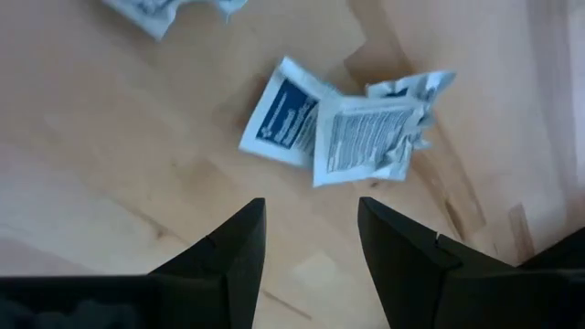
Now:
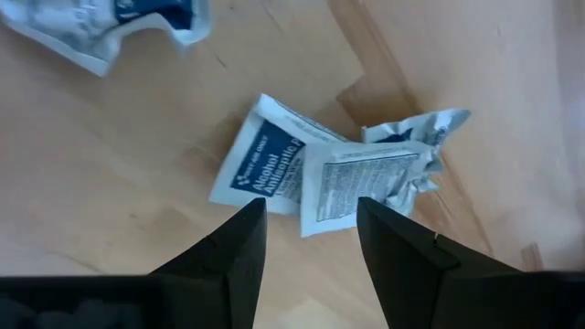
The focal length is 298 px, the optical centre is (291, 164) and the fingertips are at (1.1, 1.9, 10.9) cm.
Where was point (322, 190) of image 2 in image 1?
[331, 142]
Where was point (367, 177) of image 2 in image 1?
[369, 131]
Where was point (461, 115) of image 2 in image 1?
[448, 77]
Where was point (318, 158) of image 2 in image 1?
[329, 112]
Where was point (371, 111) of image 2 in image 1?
[372, 72]
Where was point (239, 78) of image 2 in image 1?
[264, 40]
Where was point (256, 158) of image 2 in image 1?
[277, 112]
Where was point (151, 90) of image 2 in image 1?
[196, 51]
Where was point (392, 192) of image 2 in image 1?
[391, 146]
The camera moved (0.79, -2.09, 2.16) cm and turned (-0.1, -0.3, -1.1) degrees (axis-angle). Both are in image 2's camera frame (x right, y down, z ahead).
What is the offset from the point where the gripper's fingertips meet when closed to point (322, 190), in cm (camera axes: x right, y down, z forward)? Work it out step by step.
In image 1: (331, 142)
Lens distortion: small
Corrected for the turn = (331, 142) rotated by (0.1, 0.3, 1.1) degrees = (333, 142)
Parallax in y = 142 − 190 = -48 px
Pixels from centre = 142 − 164 = -22 px
Depth = (focal length × move down − pixels from centre × move ahead) ÷ parallax = (298 × (-2.09) − (-22) × 2.16) ÷ (-48) = (-622.82 − (-47.52)) ÷ (-48) = -575.3 ÷ (-48) = 12.0 cm
Right of the camera = (x − centre x) × depth ÷ focal length = (322 − 291) × 12.0 ÷ 298 = 1.2 cm
Down from the camera = (y − centre y) × depth ÷ focal length = (190 − 164) × 12.0 ÷ 298 = 1.0 cm
From the fingertips = (right, down, depth) − fingertips = (1.2, 1.0, 12.0) − (1.1, 1.9, 10.9) = (0.1, -0.9, 1.1) cm
Between the fingers? maybe
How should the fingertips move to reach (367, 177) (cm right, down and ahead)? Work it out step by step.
In image 1: (369, 131)
Lens distortion: small
Corrected for the turn = (369, 131) rotated by (0.1, 0.3, 1.1) degrees = (371, 132)
Parallax in y = 132 − 177 = -45 px
Pixels from centre = 132 − 164 = -32 px
Depth = (focal length × move down − pixels from centre × move ahead) ÷ parallax = (298 × (-2.09) − (-32) × 2.16) ÷ (-45) = (-622.82 − (-69.12)) ÷ (-45) = -553.7 ÷ (-45) = 12.3 cm
Right of the camera = (x − centre x) × depth ÷ focal length = (367 − 291) × 12.3 ÷ 298 = 3.1 cm
Down from the camera = (y − centre y) × depth ÷ focal length = (177 − 164) × 12.3 ÷ 298 = 0.5 cm
From the fingertips = (right, down, depth) − fingertips = (3.1, 0.5, 12.3) − (1.1, 1.9, 10.9) = (2.0, -1.4, 1.4) cm
Between the fingers? no
